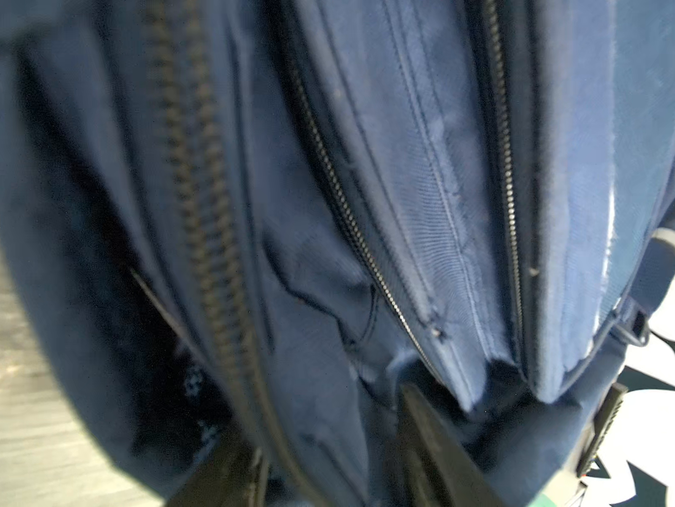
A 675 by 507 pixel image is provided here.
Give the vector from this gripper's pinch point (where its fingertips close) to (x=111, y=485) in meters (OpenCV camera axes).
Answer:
(-0.075, 0.027, 0.000)

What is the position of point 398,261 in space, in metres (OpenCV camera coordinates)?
(0.020, 0.002, 0.092)

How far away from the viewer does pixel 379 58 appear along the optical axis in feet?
0.214

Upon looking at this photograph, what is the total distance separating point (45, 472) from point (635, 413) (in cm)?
88.2

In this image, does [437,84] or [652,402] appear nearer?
[437,84]

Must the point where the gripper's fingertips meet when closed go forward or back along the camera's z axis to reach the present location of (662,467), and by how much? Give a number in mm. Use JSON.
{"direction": "forward", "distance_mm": 463}

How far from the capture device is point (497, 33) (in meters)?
0.068

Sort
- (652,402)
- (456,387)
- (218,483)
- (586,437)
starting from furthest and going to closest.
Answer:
(652,402) → (586,437) → (456,387) → (218,483)

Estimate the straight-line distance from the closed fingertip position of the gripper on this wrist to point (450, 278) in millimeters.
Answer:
59

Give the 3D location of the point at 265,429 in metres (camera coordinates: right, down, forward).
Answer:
(-0.019, 0.043, 0.075)

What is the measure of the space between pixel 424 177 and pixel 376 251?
25mm

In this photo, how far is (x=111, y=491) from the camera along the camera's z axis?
0.097 m

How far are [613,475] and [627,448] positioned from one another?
0.198 feet

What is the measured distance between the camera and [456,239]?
0.320 feet

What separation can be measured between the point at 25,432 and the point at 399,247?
0.400 ft

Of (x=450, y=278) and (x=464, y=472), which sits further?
(x=450, y=278)

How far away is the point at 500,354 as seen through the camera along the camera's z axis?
0.142m

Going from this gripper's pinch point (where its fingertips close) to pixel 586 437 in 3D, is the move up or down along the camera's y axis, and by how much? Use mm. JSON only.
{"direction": "down", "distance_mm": 259}

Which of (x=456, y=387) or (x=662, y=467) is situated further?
(x=662, y=467)

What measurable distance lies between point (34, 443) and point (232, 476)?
0.070 m

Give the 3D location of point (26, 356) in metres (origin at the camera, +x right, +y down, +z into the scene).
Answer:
(-0.087, 0.027, 0.077)

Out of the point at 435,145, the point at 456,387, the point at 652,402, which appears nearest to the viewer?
the point at 435,145

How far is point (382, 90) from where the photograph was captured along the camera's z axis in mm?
68

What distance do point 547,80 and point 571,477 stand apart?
2.354 feet

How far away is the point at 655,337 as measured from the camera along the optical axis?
1.924 feet

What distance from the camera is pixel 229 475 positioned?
63 mm

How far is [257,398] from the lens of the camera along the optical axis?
76 mm
